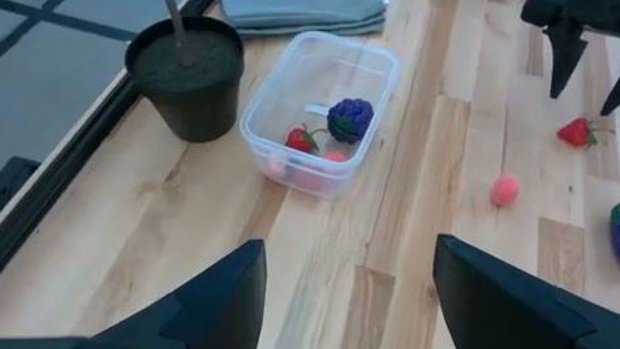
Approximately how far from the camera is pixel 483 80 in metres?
0.56

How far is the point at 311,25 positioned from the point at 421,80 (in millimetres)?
176

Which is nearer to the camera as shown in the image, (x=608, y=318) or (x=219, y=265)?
(x=608, y=318)

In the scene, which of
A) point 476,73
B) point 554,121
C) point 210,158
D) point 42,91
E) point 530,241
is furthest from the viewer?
point 42,91

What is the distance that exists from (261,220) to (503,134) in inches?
12.18

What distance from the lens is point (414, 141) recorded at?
501 millimetres

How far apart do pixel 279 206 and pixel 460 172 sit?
208 millimetres

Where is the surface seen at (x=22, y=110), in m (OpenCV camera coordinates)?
(-1.133, -0.254, 1.650)

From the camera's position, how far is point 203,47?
0.46 m

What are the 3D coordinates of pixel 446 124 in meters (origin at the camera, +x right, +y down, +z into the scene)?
(0.166, -0.061, 0.518)

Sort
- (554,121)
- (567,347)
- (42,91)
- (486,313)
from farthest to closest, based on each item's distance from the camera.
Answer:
1. (42,91)
2. (554,121)
3. (486,313)
4. (567,347)

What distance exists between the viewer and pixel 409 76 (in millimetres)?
566

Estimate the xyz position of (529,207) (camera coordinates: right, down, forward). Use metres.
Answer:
(0.236, 0.036, 0.452)

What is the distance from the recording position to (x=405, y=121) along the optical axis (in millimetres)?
519

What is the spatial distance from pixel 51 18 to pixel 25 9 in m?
0.16

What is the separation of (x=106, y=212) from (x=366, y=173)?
27.9 cm

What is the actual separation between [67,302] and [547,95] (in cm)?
60.1

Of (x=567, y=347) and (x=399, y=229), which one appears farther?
(x=399, y=229)

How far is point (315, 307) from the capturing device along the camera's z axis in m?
0.38

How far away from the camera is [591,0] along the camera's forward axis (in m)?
0.40

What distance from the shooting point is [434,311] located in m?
0.38

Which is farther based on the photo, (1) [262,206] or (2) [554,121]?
(2) [554,121]

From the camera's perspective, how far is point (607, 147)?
0.50 metres
